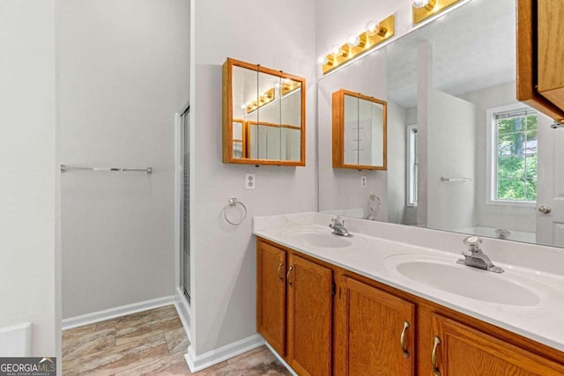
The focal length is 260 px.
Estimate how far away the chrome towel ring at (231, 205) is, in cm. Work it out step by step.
Edge pixels: (234, 197), (234, 225)
True span ≈ 19.5 cm
Span in pixels = 225 − 197 = 28 px
Depth = focal length × true span / span in pixels = 260 × 19.5 / 28 = 181.1 cm
